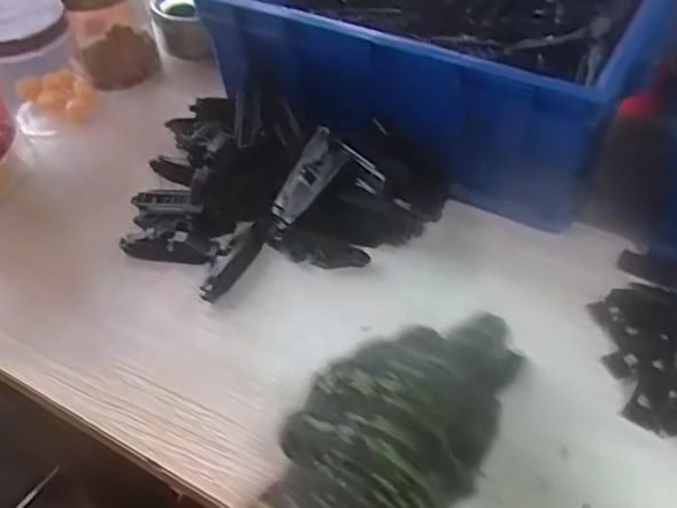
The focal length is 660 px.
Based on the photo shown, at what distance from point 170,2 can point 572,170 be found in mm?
478

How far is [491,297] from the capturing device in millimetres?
459

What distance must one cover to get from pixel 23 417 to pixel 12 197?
2.084ft

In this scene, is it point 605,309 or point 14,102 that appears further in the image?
point 14,102

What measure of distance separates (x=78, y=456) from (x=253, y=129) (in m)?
0.807

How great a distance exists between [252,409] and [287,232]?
0.139 meters

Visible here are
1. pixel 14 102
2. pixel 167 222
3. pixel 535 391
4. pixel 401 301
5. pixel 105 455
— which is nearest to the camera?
pixel 535 391

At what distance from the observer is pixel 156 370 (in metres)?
0.454

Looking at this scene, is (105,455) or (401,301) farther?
(105,455)

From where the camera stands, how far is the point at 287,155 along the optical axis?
1.741 ft

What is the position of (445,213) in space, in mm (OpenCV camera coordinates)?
(81, -31, 503)

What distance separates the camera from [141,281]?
0.513 metres

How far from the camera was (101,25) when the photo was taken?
2.365 feet

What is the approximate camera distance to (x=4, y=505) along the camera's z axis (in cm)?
107.0

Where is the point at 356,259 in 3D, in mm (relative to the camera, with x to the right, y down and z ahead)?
(14, 4, 486)

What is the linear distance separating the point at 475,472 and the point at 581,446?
8.3cm

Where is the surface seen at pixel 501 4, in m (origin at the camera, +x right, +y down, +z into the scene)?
(0.141, -0.215, 0.569)

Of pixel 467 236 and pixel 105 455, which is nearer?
pixel 467 236

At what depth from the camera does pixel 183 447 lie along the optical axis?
0.403 meters

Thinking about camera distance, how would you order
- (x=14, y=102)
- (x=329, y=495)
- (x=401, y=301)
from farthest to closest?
(x=14, y=102) → (x=401, y=301) → (x=329, y=495)

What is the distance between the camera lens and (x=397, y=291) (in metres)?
0.469

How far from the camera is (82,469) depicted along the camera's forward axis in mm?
1109

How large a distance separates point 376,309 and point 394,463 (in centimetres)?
14.9
